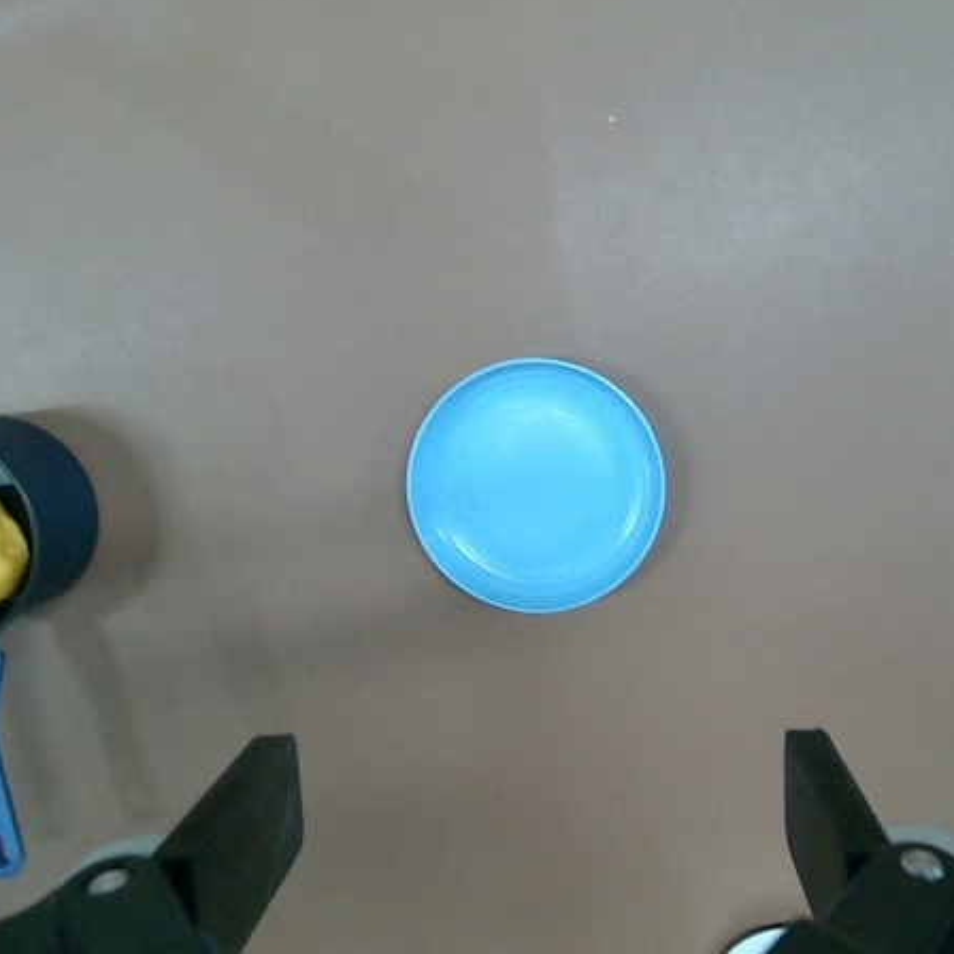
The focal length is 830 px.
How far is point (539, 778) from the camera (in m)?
0.682
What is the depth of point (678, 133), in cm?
60.9
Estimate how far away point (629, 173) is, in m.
0.614
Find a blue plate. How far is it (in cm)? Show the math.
Pixel: (537, 484)
Endpoints: (407, 486), (665, 486)
Size in pixels = 665 − 407 = 258 px
Actual size ≈ 19.6 cm
Depth = focal length × actual size / size in pixels = 830 × 19.6 / 258 = 63.1 cm
